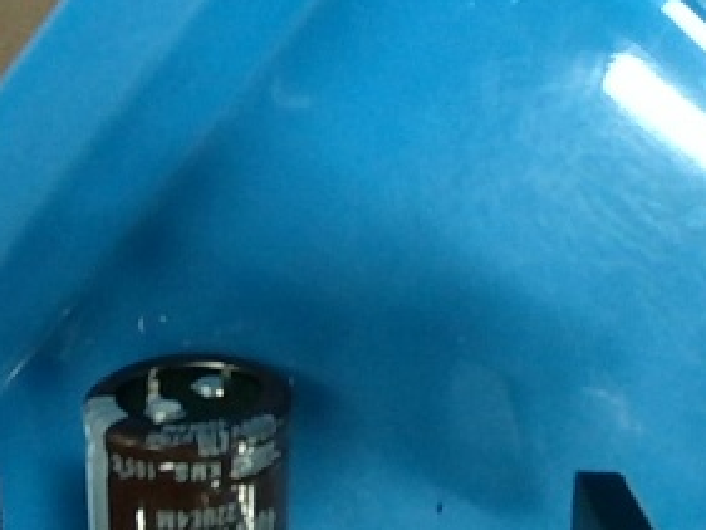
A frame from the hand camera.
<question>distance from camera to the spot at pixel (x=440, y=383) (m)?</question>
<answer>0.160 meters, roughly.</answer>
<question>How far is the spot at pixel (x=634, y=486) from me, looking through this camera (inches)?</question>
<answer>Looks like 6.5 inches.</answer>
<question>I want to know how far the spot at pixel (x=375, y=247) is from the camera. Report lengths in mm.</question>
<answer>About 153 millimeters from the camera.</answer>
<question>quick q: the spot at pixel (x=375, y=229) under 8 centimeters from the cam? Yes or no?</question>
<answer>No.</answer>
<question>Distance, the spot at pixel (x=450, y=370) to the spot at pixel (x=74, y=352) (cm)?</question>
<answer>Estimated: 6.0 centimeters.</answer>
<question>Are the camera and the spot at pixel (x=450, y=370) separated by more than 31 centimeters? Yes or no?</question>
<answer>No.</answer>
